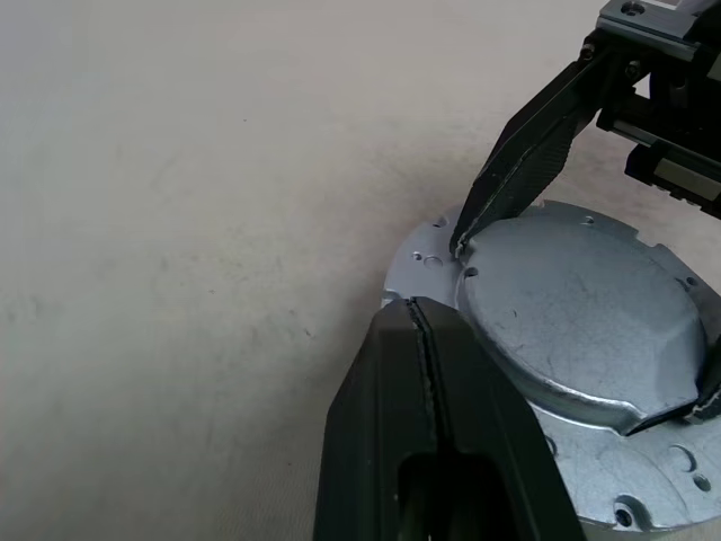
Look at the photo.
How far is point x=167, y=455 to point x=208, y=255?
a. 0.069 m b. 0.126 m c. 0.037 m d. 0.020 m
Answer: a
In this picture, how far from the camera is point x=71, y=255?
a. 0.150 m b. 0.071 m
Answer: a
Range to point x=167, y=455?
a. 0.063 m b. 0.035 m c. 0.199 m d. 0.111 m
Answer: d
